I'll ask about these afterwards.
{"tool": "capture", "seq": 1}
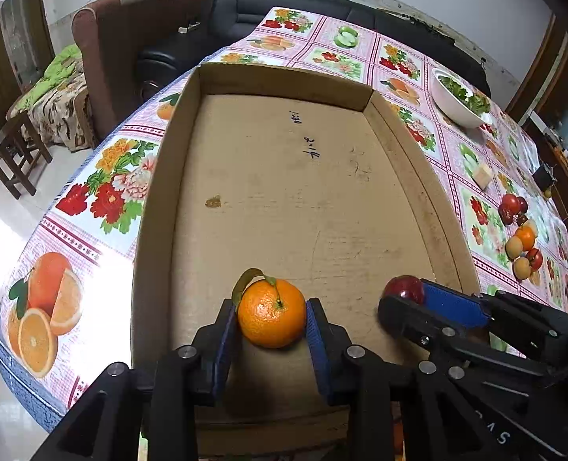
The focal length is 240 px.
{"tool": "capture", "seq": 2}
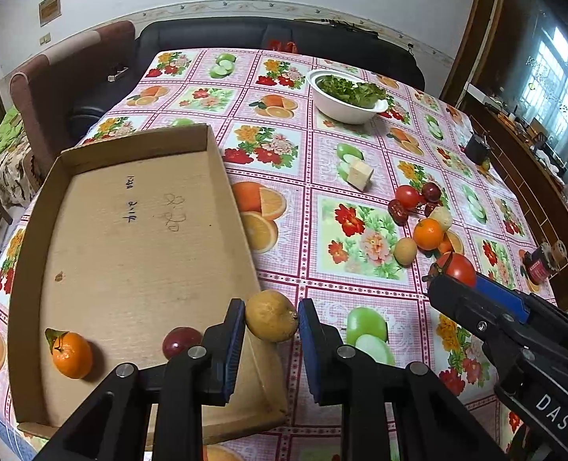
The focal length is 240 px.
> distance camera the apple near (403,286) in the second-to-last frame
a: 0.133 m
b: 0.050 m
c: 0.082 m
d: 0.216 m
a: 0.133 m
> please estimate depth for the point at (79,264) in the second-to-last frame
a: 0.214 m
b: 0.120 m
b: 0.120 m
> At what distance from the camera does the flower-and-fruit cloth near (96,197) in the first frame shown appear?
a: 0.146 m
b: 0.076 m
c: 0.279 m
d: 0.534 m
a: 0.146 m
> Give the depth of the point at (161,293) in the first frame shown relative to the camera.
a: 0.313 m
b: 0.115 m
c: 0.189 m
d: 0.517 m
b: 0.115 m
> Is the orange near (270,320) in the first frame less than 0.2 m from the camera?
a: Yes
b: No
a: Yes
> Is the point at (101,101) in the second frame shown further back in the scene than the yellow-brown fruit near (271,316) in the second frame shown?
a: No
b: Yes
b: Yes
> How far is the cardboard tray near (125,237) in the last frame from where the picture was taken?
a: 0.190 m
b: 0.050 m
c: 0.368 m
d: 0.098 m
a: 0.190 m
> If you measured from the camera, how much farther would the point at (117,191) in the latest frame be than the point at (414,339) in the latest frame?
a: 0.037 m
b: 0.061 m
a: 0.037 m
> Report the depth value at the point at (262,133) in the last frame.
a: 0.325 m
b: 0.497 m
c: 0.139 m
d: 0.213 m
a: 0.325 m
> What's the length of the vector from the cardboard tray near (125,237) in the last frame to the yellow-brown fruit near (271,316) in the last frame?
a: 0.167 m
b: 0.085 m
a: 0.167 m
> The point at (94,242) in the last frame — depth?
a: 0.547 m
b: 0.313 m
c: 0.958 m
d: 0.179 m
d: 0.179 m
